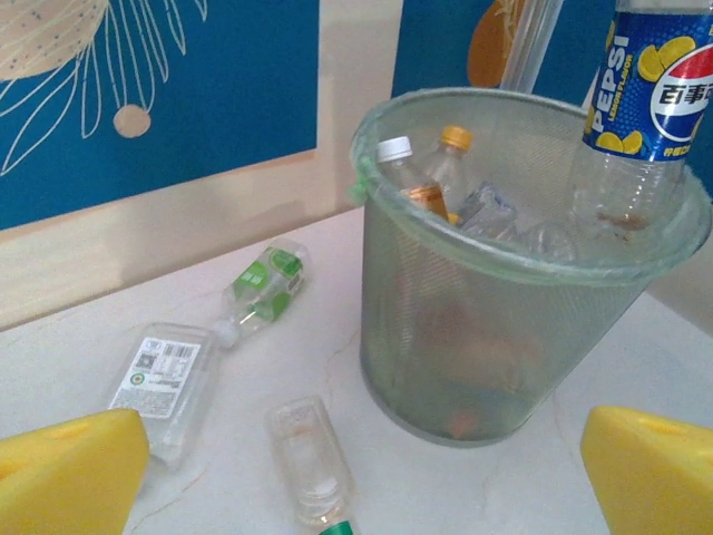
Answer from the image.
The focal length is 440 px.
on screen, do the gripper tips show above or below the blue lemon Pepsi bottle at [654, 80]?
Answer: Below
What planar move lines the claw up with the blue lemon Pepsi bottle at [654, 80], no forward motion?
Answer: Right: 173 mm; up: 60 mm
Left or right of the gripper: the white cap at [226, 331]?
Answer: Left
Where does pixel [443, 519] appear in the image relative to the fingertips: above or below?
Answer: Below
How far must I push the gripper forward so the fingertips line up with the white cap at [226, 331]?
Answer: Approx. 342 mm
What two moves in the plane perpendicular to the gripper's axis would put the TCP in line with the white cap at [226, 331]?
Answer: Left: 151 mm; down: 206 mm
